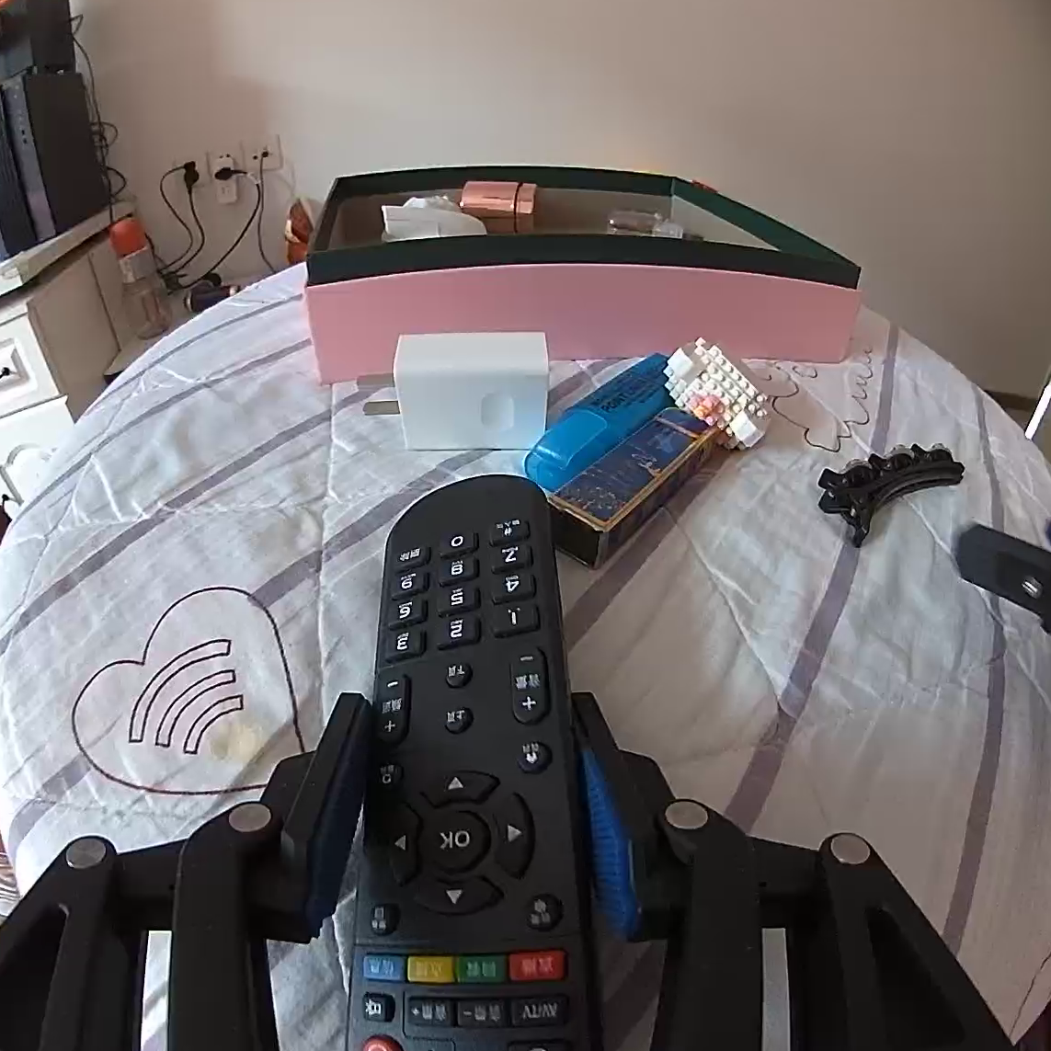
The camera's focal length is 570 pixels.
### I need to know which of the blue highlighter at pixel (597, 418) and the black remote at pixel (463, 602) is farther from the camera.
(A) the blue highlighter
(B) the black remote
(A) the blue highlighter

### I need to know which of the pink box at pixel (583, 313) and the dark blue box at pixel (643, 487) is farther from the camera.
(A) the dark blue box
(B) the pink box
(B) the pink box

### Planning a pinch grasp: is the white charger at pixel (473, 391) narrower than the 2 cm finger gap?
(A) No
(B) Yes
(A) No

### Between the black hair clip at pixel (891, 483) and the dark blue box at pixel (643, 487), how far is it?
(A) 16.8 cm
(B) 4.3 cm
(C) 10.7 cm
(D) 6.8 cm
(C) 10.7 cm

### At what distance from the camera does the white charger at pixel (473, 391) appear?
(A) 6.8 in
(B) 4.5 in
(A) 6.8 in

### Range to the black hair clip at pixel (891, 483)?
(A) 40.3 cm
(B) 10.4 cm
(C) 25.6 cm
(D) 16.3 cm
(D) 16.3 cm

